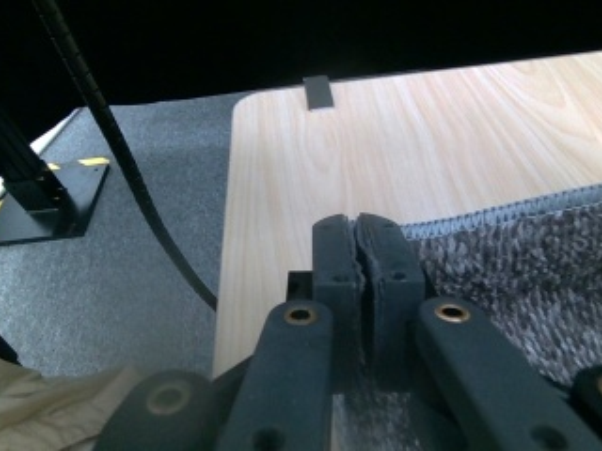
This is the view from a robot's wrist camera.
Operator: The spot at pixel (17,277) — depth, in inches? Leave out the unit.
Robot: 44
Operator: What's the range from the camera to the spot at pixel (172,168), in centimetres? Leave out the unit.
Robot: 134
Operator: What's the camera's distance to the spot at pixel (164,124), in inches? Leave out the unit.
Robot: 60
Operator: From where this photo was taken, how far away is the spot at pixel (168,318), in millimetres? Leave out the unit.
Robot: 973
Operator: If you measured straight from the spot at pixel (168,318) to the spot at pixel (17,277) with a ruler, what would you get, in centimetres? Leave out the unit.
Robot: 48
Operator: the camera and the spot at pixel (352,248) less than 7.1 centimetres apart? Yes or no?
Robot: no
